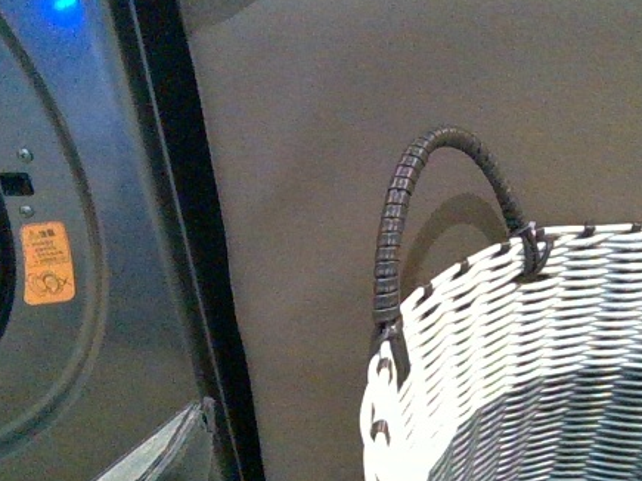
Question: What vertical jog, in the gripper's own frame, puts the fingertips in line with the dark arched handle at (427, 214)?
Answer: 88 mm down

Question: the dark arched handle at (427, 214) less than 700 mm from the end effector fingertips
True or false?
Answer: True

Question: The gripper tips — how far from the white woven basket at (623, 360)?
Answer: ~376 mm

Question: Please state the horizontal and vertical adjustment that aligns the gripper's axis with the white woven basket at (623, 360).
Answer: 165 mm right; 200 mm down

